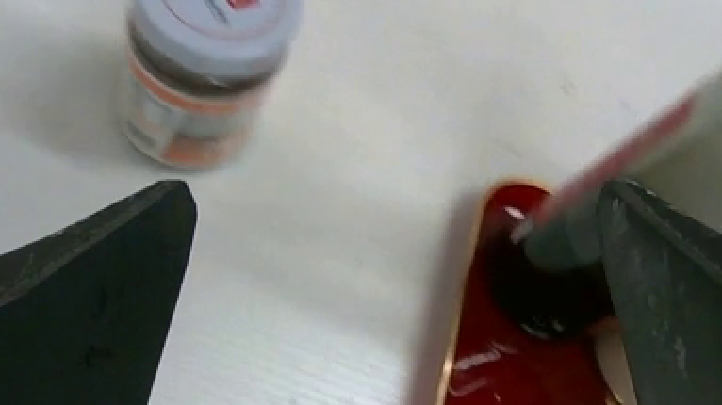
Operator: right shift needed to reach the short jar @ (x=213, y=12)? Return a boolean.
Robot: false
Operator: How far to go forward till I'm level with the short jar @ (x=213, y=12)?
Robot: 11.4 cm
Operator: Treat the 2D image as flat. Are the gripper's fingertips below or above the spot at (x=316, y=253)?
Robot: above
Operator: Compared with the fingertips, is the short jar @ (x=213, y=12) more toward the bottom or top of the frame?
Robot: top
